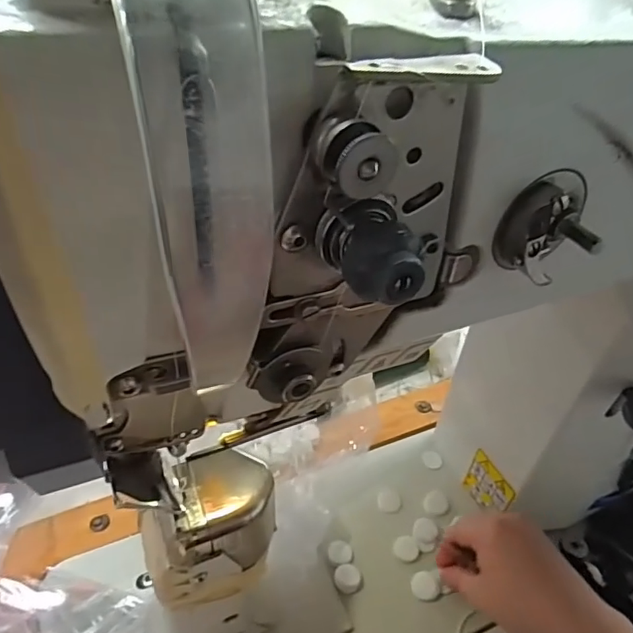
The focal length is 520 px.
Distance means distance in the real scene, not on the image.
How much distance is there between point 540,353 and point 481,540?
0.470ft

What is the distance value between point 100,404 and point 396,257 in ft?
0.336

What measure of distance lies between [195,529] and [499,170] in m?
0.227

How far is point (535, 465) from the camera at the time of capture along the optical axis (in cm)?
40.4

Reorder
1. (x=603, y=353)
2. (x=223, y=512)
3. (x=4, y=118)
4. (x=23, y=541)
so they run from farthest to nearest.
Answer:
(x=23, y=541)
(x=603, y=353)
(x=223, y=512)
(x=4, y=118)

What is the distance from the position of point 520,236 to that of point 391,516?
0.357 m

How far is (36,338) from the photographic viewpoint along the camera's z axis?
13.6 cm

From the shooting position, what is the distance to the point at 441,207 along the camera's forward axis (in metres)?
0.167

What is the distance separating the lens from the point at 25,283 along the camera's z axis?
0.417 ft

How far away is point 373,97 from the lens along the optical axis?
0.437 feet

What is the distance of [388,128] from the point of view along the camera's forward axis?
13.9 centimetres

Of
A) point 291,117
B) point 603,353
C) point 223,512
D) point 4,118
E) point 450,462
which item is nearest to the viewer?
point 4,118

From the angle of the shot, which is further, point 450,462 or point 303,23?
point 450,462

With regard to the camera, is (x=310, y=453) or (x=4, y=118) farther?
(x=310, y=453)

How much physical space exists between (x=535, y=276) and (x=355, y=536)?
1.118 feet

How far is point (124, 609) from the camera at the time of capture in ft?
1.247

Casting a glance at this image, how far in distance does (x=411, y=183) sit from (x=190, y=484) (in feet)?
0.695

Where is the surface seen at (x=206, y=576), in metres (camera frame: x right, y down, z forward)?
(-0.062, 0.146, 0.290)

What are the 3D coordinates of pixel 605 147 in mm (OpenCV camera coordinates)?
(100, -58, 180)

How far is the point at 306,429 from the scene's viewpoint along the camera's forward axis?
0.521 m

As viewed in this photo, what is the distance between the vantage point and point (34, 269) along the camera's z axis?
12.6 centimetres

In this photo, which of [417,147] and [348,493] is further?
[348,493]

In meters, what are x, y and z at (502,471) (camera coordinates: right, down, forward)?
(0.157, 0.131, 0.441)
